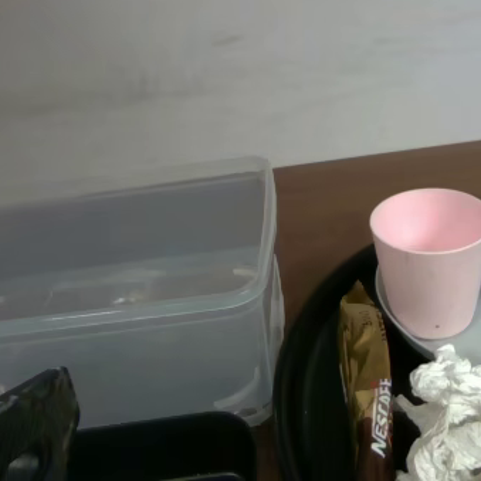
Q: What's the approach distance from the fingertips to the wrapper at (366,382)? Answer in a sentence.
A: Along the gripper's pointing direction, the wrapper at (366,382) lies ahead of the fingertips by 12.6 cm.
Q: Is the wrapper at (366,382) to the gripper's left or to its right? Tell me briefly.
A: The wrapper at (366,382) is positioned to the gripper's right.
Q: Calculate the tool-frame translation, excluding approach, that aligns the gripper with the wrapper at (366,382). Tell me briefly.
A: Go 3.6 cm to the right and 12.2 cm down.
